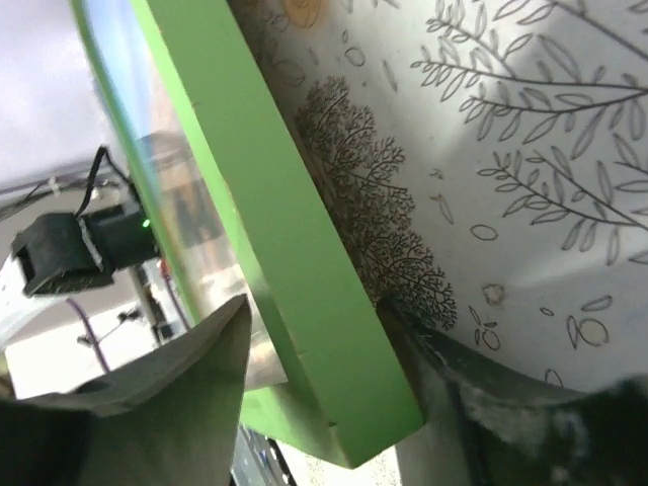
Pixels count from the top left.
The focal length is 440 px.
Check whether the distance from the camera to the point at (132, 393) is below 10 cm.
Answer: Yes
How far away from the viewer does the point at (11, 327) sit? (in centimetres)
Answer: 52
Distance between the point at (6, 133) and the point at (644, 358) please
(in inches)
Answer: 33
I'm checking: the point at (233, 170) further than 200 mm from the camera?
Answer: No
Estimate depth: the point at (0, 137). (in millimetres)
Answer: 679
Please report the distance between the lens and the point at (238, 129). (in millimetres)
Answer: 111
